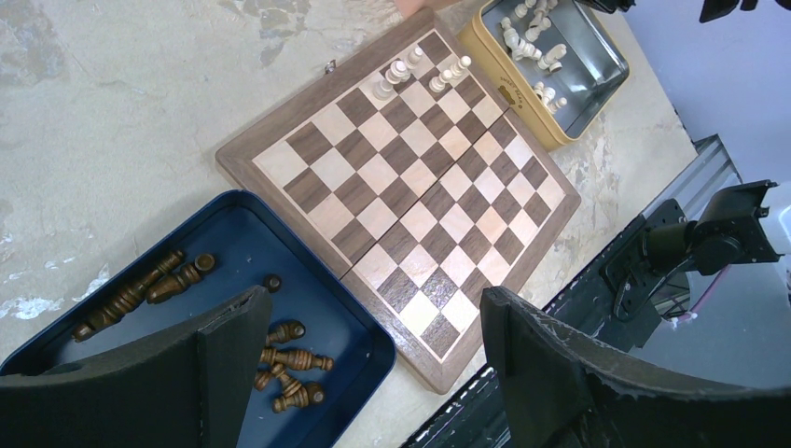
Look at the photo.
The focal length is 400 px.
gripper to the board seen at (413, 182): go left or go right? Tell me briefly. Going by the photo, right.
What direction, left or right, puts the gripper in line with the dark blue tray seen at (234, 231)? Tell me briefly. Left, I think.
How deep is the dark blue tray seen at (234, 231) relative to the fingertips, in the gripper's pointing direction? Tell me briefly. 13.9 centimetres ahead.
Tell me the along-axis distance from the gripper's tips to the board seen at (413, 182). Tell me briefly. Around 21.2 centimetres to go.
